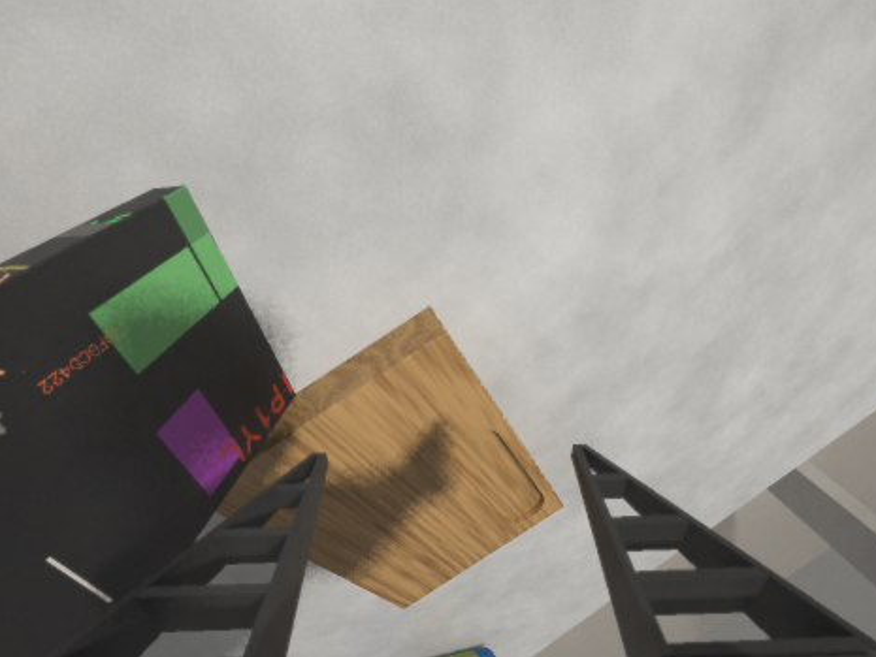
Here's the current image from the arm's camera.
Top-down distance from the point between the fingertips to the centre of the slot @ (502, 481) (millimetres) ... 120 mm
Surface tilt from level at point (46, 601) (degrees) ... 57°
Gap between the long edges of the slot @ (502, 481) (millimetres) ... 27 mm
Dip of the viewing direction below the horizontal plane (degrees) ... 53°
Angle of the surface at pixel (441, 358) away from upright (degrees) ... 90°
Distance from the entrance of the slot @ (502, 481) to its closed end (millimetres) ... 4 mm
